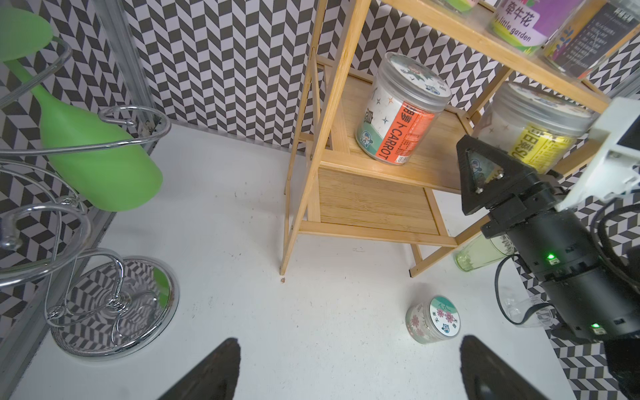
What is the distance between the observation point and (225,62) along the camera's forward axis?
0.49m

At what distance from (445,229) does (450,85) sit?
0.38m

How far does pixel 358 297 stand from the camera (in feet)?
1.66

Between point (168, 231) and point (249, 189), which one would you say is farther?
point (249, 189)

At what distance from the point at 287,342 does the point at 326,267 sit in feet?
0.53

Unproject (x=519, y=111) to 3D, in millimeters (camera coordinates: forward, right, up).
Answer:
(232, 185, 101)

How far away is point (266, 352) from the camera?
39.6 centimetres

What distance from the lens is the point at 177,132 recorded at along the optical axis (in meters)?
0.56

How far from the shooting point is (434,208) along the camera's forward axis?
0.49m

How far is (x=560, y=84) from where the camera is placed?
20.5cm

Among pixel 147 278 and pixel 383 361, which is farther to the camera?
pixel 383 361

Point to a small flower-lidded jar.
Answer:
(434,320)

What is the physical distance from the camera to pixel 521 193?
0.672ft

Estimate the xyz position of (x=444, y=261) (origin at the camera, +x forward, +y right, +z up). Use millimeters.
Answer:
(658, 304, -126)

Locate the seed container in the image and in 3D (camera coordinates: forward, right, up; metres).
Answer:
(533, 127), at (0.228, 0.197, 0.084)

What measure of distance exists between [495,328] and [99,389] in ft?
2.64

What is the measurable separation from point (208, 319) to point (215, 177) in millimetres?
300

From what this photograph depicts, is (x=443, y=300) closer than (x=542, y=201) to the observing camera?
No

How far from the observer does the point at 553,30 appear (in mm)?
194
